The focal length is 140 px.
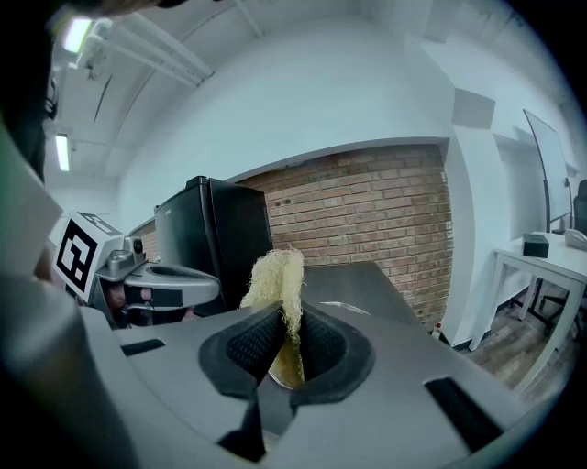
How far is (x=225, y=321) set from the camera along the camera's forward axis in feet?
0.209

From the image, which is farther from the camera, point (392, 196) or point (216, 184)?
point (392, 196)

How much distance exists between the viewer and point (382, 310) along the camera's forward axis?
34.1 cm

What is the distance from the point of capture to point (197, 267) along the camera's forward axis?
15.44 inches

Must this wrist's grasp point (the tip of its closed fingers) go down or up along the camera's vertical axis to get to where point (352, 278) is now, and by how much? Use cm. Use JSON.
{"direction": "down", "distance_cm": 17.6}

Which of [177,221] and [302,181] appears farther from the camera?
[302,181]

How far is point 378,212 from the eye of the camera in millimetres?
740

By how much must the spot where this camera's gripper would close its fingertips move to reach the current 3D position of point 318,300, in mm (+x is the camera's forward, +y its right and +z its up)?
(376, 108, -213)

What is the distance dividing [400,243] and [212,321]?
0.958m

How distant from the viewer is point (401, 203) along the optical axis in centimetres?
69.2

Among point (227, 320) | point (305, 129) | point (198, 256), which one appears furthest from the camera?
point (305, 129)

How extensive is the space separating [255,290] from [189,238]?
0.403 metres

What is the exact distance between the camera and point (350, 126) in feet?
1.994

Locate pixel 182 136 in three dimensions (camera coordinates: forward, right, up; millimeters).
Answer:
(973, -1060, 922)

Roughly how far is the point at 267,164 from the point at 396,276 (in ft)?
3.482

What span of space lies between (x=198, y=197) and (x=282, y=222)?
0.603 metres

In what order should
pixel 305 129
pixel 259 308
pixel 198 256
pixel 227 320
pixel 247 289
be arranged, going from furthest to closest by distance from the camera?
pixel 305 129 > pixel 247 289 > pixel 198 256 > pixel 259 308 > pixel 227 320

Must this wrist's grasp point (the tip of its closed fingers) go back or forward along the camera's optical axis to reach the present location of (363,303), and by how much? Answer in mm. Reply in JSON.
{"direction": "forward", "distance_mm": 296}

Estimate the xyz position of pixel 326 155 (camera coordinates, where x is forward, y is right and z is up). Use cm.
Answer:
(74.1, 20.1, 44.4)

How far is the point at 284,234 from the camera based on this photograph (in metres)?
0.924

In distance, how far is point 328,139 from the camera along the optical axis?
650 mm

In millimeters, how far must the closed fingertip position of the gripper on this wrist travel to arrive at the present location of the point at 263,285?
24

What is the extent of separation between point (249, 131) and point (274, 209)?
554 mm

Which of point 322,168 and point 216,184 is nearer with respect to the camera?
point 216,184

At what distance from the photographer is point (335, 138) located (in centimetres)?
64.0

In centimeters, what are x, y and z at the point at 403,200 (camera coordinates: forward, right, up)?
(68.6, 66.6, 18.2)

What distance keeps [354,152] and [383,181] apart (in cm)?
25.3
